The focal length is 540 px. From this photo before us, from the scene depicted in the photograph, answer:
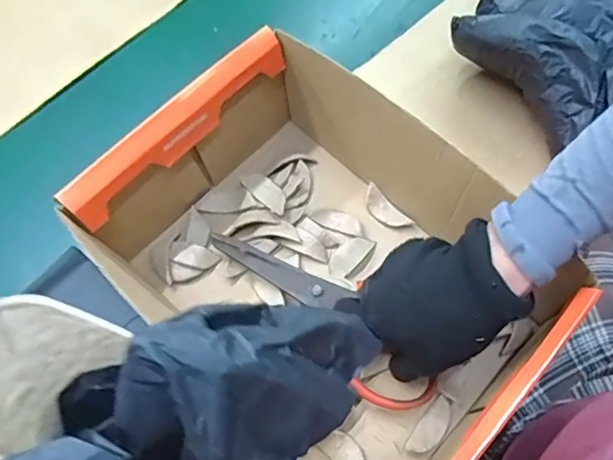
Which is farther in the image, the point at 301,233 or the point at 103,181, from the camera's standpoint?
the point at 301,233

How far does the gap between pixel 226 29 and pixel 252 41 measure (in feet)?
0.718

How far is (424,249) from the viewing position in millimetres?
350

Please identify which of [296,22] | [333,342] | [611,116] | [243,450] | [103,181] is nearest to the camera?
[243,450]

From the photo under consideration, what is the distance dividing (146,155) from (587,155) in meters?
0.282

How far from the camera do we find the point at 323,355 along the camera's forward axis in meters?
0.203

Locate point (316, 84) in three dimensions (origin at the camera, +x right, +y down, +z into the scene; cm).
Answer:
(1.0, -11.1, 42.8)

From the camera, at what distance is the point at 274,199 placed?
0.462 metres

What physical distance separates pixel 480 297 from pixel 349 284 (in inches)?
5.63

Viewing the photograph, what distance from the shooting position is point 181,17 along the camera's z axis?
61.3 cm

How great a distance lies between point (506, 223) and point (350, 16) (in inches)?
14.74

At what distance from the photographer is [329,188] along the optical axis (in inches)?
18.70

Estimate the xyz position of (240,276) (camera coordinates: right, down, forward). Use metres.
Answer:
(-0.052, 0.039, 0.446)

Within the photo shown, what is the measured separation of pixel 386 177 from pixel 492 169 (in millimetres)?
129

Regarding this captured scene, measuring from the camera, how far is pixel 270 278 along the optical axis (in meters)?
0.432

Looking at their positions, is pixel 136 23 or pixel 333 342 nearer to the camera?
pixel 333 342

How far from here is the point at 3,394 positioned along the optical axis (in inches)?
6.05

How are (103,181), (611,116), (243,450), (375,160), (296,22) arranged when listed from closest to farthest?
(243,450) < (611,116) < (103,181) < (375,160) < (296,22)

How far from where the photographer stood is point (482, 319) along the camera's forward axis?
310 millimetres

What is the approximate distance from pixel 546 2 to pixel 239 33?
31.5cm

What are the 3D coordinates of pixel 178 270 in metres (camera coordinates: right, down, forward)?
(-0.101, 0.034, 0.448)

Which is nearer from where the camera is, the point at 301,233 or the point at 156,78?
the point at 301,233

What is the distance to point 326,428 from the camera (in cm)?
18.5
